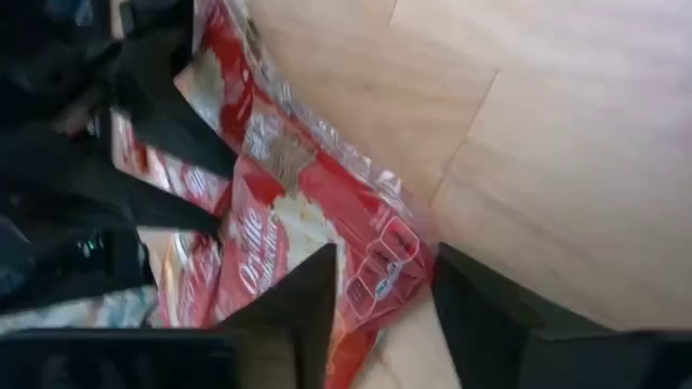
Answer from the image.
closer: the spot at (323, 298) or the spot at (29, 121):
spot at (323, 298)
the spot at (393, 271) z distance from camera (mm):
103
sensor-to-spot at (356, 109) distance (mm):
115
